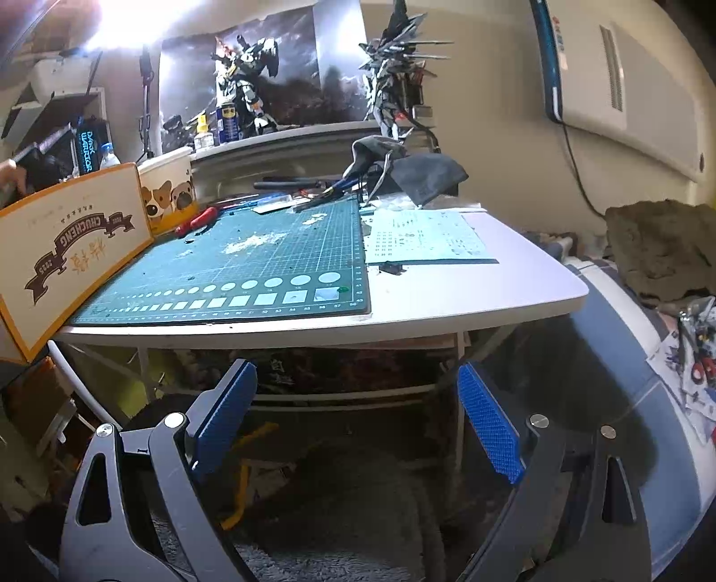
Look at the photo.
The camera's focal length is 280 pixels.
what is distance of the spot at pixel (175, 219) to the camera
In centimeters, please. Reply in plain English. The spot at pixel (175, 219) has a depth from the camera of 43.8 centimetres.
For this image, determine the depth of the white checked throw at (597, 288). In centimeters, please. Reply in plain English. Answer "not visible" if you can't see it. not visible
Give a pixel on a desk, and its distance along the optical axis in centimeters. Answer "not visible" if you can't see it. (448, 309), 16.6 centimetres
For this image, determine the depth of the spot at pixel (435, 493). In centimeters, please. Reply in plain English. The spot at pixel (435, 493) appears at a camera distance of 55.9 centimetres.
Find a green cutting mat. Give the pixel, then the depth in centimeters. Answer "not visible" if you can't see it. (251, 269), 23.9 centimetres
